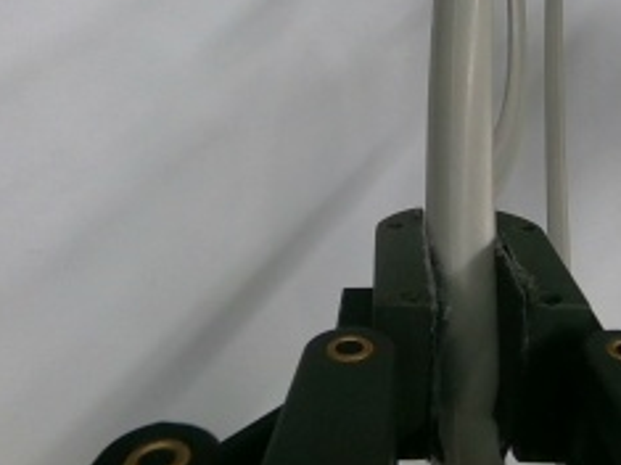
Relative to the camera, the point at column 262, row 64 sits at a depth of 10.3 inches.
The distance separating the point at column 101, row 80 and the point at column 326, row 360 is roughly 8.5 inches.
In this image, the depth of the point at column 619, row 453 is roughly 2.2 inches.
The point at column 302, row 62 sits 10.4 inches from the camera.
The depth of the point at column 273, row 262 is 8.7 inches.
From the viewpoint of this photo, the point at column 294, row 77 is 10.2 inches away.
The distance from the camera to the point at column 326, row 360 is 2.8 inches.
